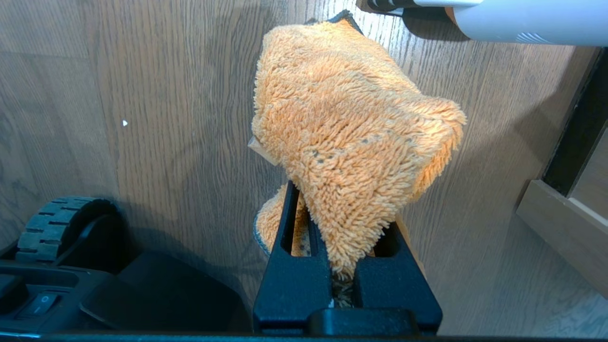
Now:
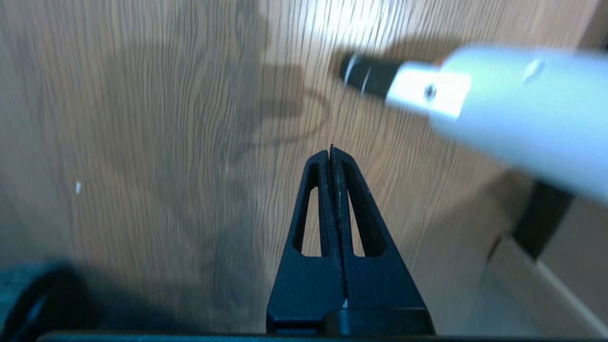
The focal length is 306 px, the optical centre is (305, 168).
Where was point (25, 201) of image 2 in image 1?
[78, 137]
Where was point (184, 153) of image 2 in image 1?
[220, 87]
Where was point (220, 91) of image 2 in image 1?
[255, 24]
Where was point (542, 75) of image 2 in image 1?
out of view
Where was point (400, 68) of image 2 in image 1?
out of view
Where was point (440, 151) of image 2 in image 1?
[466, 85]
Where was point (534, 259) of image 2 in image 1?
[565, 196]
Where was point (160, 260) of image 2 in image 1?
[195, 198]
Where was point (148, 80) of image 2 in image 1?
[191, 14]
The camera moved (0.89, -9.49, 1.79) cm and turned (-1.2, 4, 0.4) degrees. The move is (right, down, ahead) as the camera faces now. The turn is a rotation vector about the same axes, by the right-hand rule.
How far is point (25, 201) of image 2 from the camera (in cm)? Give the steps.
In image 1: (78, 137)
Lens distortion: small
Without the rotation = (78, 137) rotated by (1.2, -4, -0.4) degrees = (42, 130)
Disparity in y = 130 - 201 = -71 px
Pixels from centre = 130 - 168 = -38 px
Depth = (focal length * move down - pixels from centre * move ahead) / disparity = (306 * (-9.49) - (-38) * 1.79) / (-71) = (-2903.94 - (-68.02)) / (-71) = -2835.92 / (-71) = 39.9 cm
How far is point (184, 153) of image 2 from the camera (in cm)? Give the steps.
In image 1: (220, 87)
Lens distortion: small
Without the rotation = (220, 87) rotated by (1.2, -4, -0.4) degrees = (195, 79)
Disparity in y = 79 - 153 = -74 px
Pixels from centre = 79 - 168 = -89 px
Depth = (focal length * move down - pixels from centre * move ahead) / disparity = (306 * (-9.49) - (-89) * 1.79) / (-74) = (-2903.94 - (-159.31)) / (-74) = -2744.63 / (-74) = 37.1 cm
